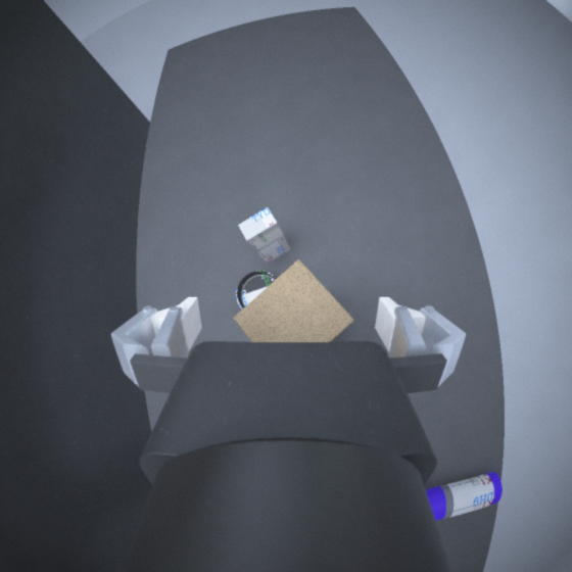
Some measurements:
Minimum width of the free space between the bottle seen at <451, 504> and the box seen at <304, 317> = 25.5 cm
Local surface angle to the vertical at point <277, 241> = 0°
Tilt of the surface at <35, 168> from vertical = 0°
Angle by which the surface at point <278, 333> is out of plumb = 90°
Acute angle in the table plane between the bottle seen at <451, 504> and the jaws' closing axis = 4°
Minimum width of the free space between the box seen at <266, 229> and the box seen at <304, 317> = 7.5 cm
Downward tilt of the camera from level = 76°
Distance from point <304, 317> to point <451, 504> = 35.2 cm
